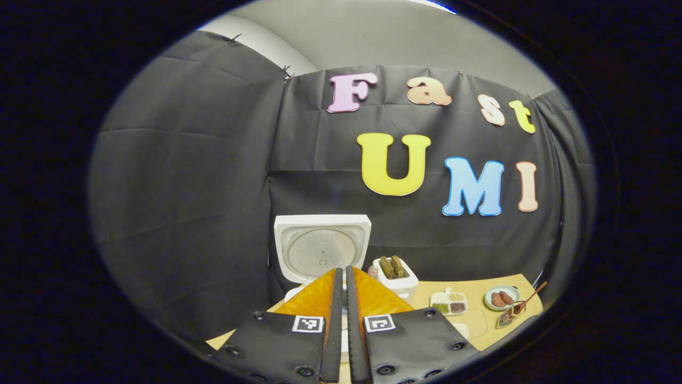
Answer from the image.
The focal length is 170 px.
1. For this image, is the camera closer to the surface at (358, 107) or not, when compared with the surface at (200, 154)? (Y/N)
N
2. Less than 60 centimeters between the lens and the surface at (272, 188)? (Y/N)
N
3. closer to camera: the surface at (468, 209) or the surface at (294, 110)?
The surface at (468, 209) is in front.
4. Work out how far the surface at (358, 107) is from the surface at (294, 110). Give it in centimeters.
The distance is about 45.1 centimeters.
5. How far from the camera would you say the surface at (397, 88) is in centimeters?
Roughly 76.2 centimeters from the viewpoint.
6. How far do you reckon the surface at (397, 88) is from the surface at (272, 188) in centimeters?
That's roughly 103.5 centimeters.
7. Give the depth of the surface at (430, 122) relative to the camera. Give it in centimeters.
The surface at (430, 122) sits about 71.2 centimeters away.
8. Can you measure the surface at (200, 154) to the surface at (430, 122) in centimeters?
That's roughly 112.2 centimeters.
